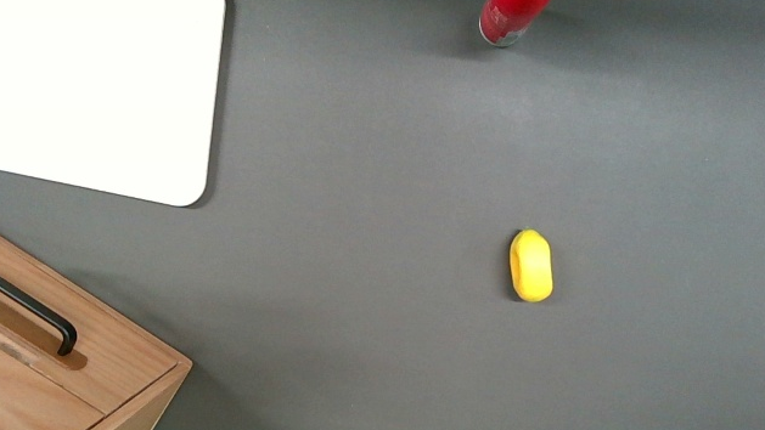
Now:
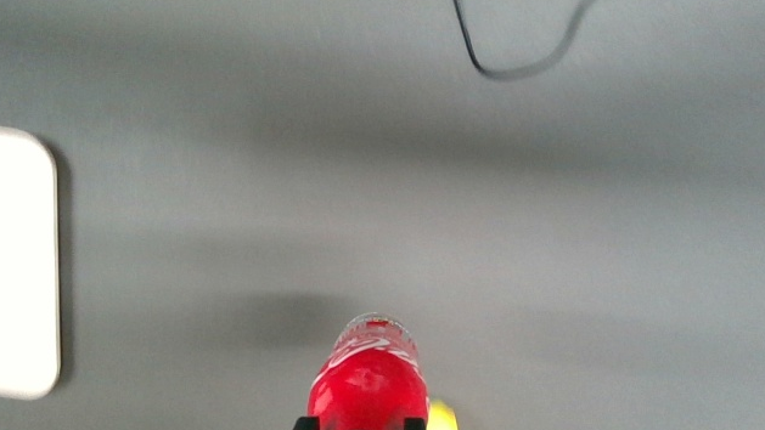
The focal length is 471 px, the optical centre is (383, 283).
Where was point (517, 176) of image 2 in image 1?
[616, 27]
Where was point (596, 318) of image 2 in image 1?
[674, 161]
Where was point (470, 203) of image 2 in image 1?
[573, 49]
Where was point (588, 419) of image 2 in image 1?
[660, 257]
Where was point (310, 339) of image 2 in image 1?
[425, 167]
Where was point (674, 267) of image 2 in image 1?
[748, 117]
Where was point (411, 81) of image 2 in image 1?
out of view
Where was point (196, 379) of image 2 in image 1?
[321, 200]
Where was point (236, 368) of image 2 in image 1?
[357, 192]
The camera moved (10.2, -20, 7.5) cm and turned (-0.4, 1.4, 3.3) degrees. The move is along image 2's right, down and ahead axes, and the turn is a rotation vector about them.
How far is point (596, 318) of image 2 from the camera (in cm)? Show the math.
In image 1: (674, 161)
Lens distortion: small
Without the rotation = (674, 161) rotated by (0.4, -1.4, -3.3) degrees = (651, 143)
Shift in y = 143 - 318 = -175 px
Pixels from centre = 143 - 283 = -140 px
Depth = (focal length * move down - pixels from centre * move ahead) / shift = (471 * (-20) - (-140) * 7.5) / (-175) = (-9420 - (-1050)) / (-175) = -8370 / (-175) = 47.8 cm
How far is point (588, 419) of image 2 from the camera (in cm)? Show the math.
In image 1: (660, 257)
Lens distortion: small
Without the rotation = (660, 257) rotated by (0.4, -1.4, -3.3) degrees = (643, 239)
Shift in y = 239 - 419 = -180 px
Pixels from centre = 239 - 283 = -44 px
Depth = (focal length * move down - pixels from centre * move ahead) / shift = (471 * (-20) - (-44) * 7.5) / (-180) = (-9420 - (-330)) / (-180) = -9090 / (-180) = 50.5 cm
